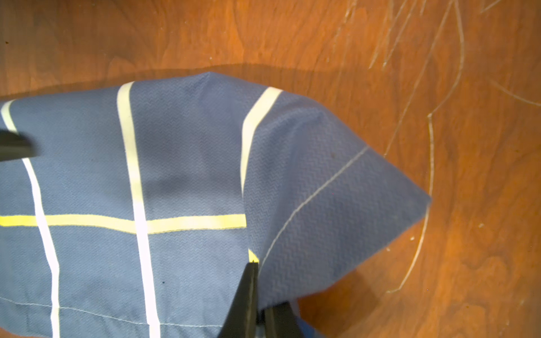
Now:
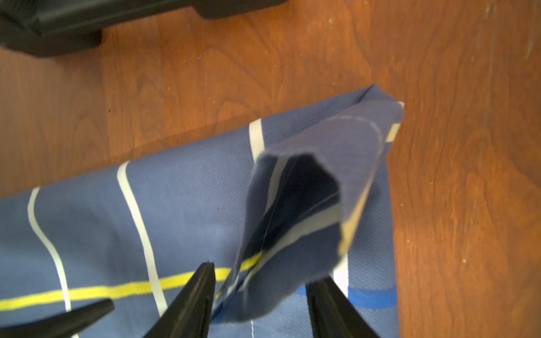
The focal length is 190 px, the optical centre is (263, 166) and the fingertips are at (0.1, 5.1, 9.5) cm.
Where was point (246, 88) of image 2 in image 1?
[135, 47]
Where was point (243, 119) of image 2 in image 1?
[130, 77]
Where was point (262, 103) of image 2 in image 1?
[148, 65]
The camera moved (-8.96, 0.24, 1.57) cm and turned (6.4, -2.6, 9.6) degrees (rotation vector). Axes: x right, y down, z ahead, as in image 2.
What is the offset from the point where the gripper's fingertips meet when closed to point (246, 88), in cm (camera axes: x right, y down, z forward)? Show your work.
In image 1: (135, 47)
Lens distortion: small
Corrected for the turn = (135, 47) rotated by (-6.4, 2.6, -9.6) degrees = (139, 97)
Disparity in x = 139 - 246 = -107 px
Pixels from centre = 139 - 263 = -124 px
Depth = (focal length * move right - pixels from centre * move ahead) / disparity = (190 * (-8.96) - (-124) * 1.57) / (-107) = (-1702.4 - (-194.68)) / (-107) = -1507.72 / (-107) = 14.1 cm
Right of the camera ~ -1.2 cm
Down from the camera ~ -5.4 cm
From the fingertips = (right, down, depth) - fingertips = (-1.2, -5.4, 14.1) - (0.1, 5.1, 9.5) = (-1.3, -10.5, 4.6) cm
Would closing now pinch that exact spot? no
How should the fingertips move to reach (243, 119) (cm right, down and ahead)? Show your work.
In image 1: (130, 77)
Lens distortion: small
Corrected for the turn = (130, 77) rotated by (-6.4, 2.6, -9.6) degrees = (137, 125)
Disparity in x = 137 - 243 = -106 px
Pixels from centre = 137 - 263 = -126 px
Depth = (focal length * move right - pixels from centre * move ahead) / disparity = (190 * (-8.96) - (-126) * 1.57) / (-106) = (-1702.4 - (-197.82)) / (-106) = -1504.58 / (-106) = 14.2 cm
Right of the camera ~ -1.4 cm
Down from the camera ~ -3.3 cm
From the fingertips = (right, down, depth) - fingertips = (-1.4, -3.3, 14.2) - (0.1, 5.1, 9.5) = (-1.5, -8.4, 4.7) cm
Would closing now pinch that exact spot? no
